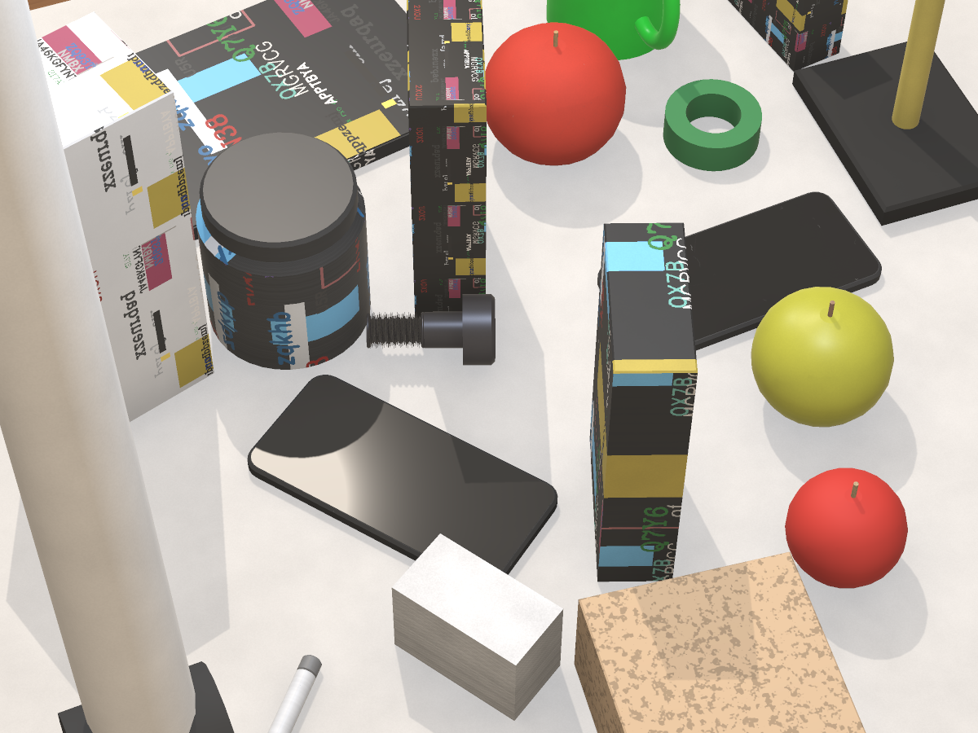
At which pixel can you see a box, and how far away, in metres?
(641, 400), 1.024 metres

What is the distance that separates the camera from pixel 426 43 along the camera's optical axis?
114.0 centimetres

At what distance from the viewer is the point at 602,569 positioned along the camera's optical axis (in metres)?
1.13

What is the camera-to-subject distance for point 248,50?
1.36 meters

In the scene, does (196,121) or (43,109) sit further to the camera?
(196,121)

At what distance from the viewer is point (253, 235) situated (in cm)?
114.7

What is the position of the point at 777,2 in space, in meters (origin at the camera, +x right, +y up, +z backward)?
(0.170, 0.215, -1.350)

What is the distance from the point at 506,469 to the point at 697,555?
0.351ft

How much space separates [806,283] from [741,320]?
1.80 inches

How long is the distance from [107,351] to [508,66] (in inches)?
22.34

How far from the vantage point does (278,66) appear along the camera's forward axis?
4.436ft

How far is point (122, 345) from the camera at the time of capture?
3.788 feet

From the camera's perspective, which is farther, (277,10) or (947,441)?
(277,10)

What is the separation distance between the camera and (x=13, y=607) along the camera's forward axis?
1.13 m

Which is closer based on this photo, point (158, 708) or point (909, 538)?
point (158, 708)

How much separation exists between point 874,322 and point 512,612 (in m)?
0.25

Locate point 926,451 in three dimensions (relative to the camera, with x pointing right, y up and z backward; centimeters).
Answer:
(22.8, -4.4, -119.2)

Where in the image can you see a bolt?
(443, 330)

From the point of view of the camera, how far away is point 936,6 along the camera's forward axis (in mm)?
1243
